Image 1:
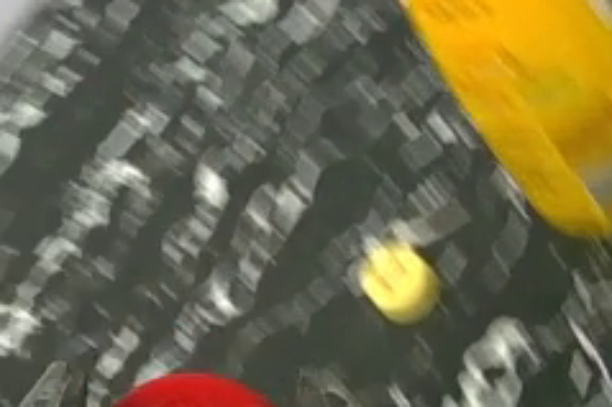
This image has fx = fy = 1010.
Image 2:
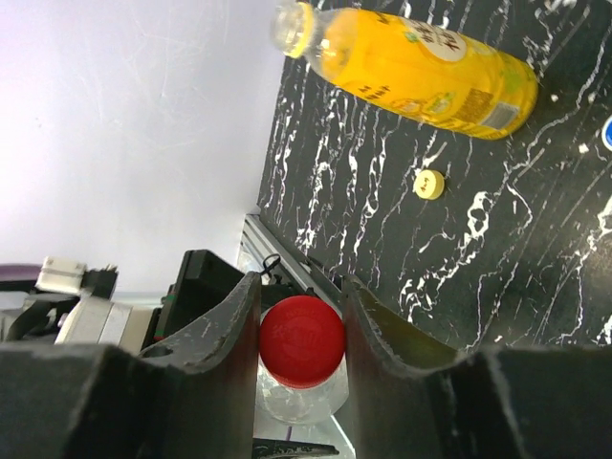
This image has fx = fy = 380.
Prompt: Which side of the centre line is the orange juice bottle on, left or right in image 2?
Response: right

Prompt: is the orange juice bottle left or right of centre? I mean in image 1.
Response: right

